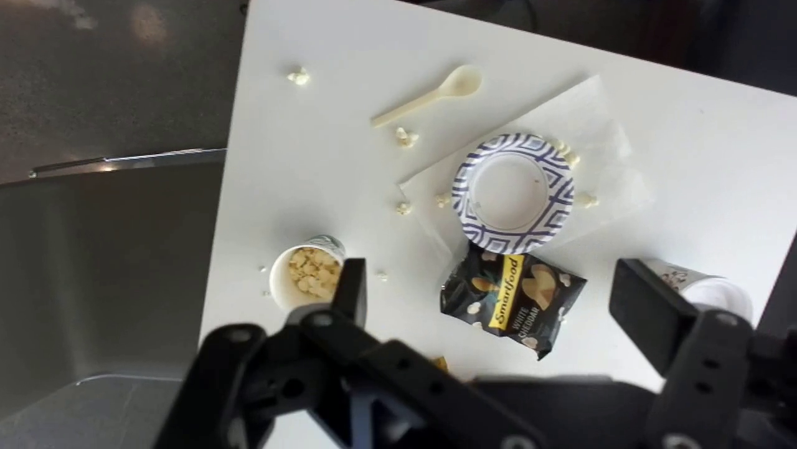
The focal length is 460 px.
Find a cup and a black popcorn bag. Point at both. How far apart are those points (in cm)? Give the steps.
Cup: pixel (289, 298), depth ~ 54.1 cm
Black popcorn bag: pixel (507, 292), depth ~ 58.7 cm
Gap across the image ~ 27.0 cm
Depth gap = 58.7 - 54.1 = 4.6 cm
Total distance = sqrt(gap across the image**2 + depth gap**2) = sqrt(27.0**2 + 4.6**2) = 27.4 cm
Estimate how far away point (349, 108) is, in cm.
57.2
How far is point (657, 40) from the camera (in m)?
1.094
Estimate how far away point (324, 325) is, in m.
0.113
